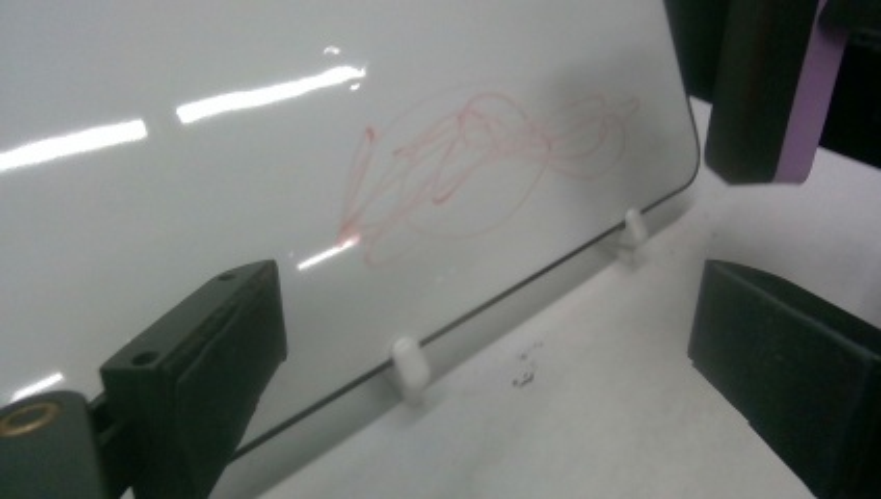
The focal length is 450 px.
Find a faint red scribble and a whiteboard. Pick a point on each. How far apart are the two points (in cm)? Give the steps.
Faint red scribble: pixel (447, 171), depth: about 20.8 cm
Whiteboard: pixel (402, 146), depth: about 19.6 cm
Difference in the image plane: about 2.2 cm
Depth difference = 20.8 - 19.6 = 1.2 cm
Total distance = sqrt(difference in the image plane^2 + depth difference^2) = sqrt(2.2^2 + 1.2^2) = 2.5 cm
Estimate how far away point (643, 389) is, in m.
0.222
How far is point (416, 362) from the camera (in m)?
0.188
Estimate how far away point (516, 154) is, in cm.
23.1
